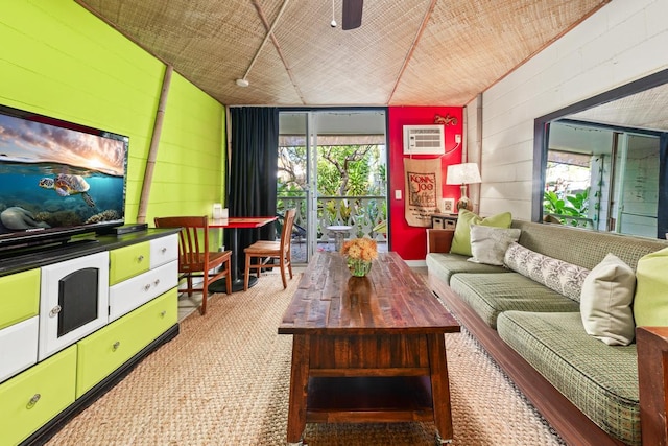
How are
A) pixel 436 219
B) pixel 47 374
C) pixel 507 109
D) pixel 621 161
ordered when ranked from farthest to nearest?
pixel 436 219 > pixel 507 109 > pixel 621 161 > pixel 47 374

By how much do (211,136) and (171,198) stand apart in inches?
47.2

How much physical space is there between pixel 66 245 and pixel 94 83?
132cm

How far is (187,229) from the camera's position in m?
2.64

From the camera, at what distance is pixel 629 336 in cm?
124

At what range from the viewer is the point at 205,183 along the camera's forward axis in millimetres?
3699

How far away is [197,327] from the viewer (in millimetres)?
2387

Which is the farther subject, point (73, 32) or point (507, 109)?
point (507, 109)

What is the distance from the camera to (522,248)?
7.73ft

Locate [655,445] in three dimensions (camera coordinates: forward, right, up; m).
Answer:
(0.85, 0.93, -0.64)

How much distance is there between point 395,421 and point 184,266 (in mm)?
2195

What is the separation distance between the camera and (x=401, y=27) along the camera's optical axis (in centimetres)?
236

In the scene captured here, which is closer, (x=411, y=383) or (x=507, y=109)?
(x=411, y=383)

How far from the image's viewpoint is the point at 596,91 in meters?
2.08

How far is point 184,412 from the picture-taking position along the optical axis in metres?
1.45

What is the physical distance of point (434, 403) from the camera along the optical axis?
1.21 meters

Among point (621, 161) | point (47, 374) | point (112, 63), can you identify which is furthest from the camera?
point (112, 63)

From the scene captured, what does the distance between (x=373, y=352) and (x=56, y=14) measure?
271 centimetres

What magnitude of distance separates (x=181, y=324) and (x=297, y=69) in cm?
267

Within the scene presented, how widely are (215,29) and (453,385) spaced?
3.04 metres

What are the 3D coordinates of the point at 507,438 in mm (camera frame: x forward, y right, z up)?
(1285, 758, -937)

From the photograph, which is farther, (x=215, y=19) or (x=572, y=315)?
(x=215, y=19)

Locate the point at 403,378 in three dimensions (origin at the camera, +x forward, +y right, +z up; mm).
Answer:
(1446, 341, -763)
